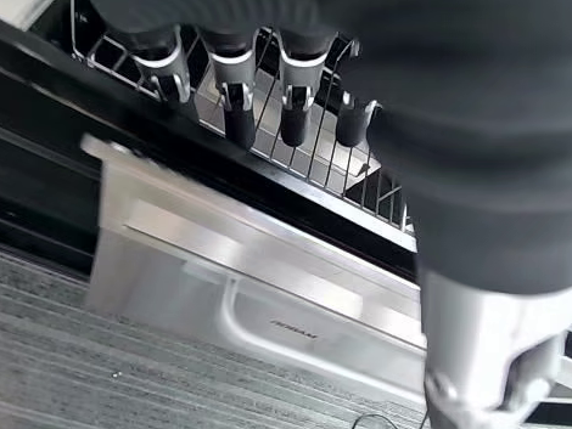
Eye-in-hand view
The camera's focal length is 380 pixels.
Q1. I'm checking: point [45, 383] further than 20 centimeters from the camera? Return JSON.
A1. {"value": true}

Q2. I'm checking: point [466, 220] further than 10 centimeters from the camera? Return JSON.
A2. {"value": false}

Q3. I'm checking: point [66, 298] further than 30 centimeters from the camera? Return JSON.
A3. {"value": true}

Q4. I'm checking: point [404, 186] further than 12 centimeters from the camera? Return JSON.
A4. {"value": false}

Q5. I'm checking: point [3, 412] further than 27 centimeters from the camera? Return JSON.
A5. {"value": true}

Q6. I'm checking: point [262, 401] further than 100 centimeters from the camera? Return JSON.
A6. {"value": false}

